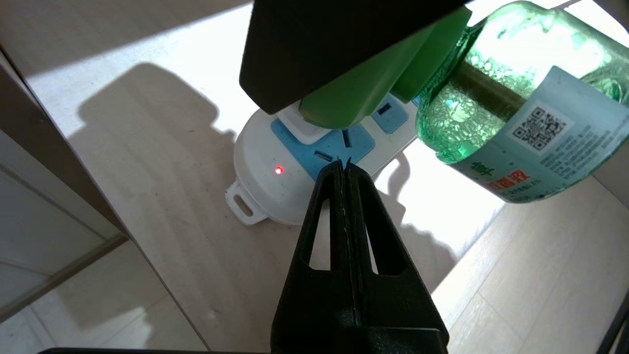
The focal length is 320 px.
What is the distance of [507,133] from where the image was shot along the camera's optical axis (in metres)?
0.094

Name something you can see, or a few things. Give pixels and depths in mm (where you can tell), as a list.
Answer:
- green liquid bottle (516, 103): 91 mm
- power strip (260, 169)

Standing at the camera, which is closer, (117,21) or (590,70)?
(590,70)

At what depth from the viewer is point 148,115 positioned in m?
0.142

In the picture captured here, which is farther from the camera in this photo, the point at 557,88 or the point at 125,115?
the point at 125,115

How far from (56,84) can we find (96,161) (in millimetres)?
42

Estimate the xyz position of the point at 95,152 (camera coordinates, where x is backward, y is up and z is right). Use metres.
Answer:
(-0.130, 0.013, -0.091)

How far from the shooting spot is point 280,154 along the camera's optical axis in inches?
5.06

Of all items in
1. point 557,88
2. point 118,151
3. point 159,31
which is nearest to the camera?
point 557,88

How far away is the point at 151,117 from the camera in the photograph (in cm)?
14.2

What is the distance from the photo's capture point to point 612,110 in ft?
0.277

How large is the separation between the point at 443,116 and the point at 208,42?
4.89 inches

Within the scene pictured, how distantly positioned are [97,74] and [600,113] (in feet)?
0.615

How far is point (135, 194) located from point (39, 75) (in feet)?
0.224

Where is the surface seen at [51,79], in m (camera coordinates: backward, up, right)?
(-0.137, 0.045, -0.115)

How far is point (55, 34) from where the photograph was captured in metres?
0.145

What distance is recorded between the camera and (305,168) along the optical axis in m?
0.130

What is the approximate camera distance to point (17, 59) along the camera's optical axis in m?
0.137
